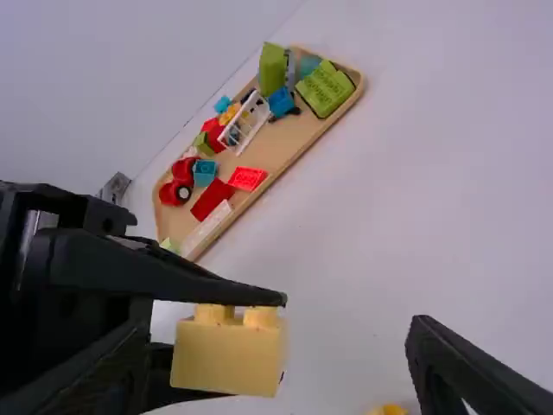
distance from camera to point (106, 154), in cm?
74.7 cm
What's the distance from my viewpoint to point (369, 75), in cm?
43.8 cm
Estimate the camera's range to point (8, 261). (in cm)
11.8 cm
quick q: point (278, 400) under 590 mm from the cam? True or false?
true
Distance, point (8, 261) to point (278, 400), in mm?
243 mm
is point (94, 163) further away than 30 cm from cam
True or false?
true
